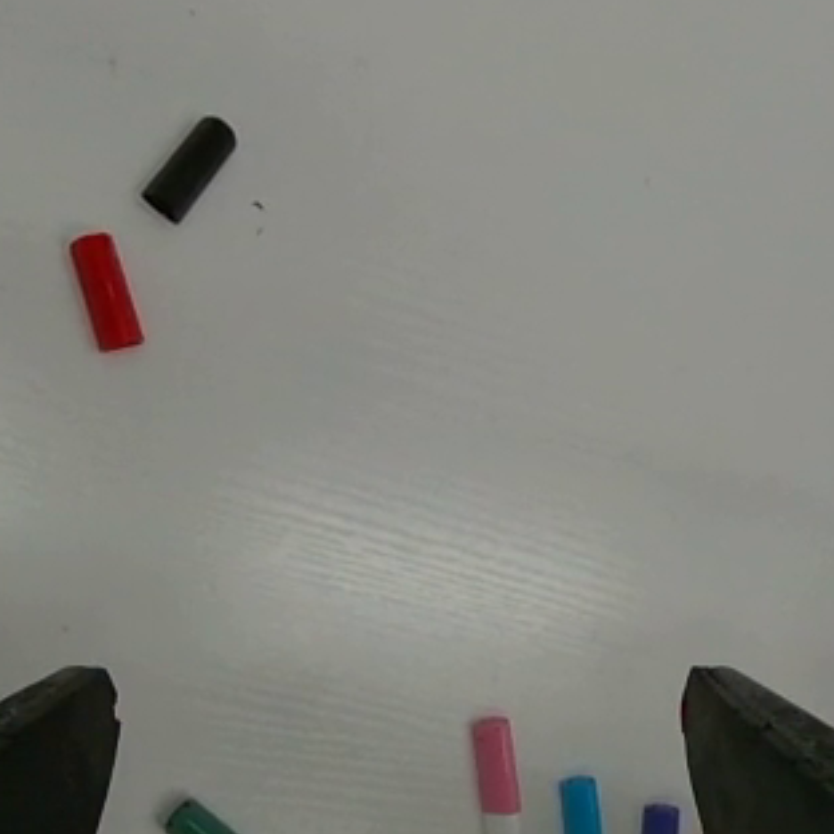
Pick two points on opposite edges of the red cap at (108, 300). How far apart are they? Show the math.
True size ~ 3.2 cm
Endpoints: (87, 233), (123, 348)
Size in pixels = sqrt((123 - 87)**2 + (348 - 233)**2) = 121 px
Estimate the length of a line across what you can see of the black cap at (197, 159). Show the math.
True size ~ 3.2 cm
Endpoints: (158, 210), (226, 124)
Size in pixels = sqrt((226 - 158)**2 + (210 - 124)**2) = 110 px
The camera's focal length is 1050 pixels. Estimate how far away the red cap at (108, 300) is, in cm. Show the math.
Depth = focal length * true size / size in pixels = 1050 * 3.2 / 121 = 27.8 cm
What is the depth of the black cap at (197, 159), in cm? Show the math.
Depth = focal length * true size / size in pixels = 1050 * 3.2 / 110 = 30.5 cm
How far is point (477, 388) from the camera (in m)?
0.341
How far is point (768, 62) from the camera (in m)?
0.393
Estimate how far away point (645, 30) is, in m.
0.368
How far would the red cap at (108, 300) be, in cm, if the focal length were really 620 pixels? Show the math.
Depth = focal length * true size / size in pixels = 620 * 3.2 / 121 = 16.4 cm
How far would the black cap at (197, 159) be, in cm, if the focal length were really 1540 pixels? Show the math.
Depth = focal length * true size / size in pixels = 1540 * 3.2 / 110 = 44.8 cm
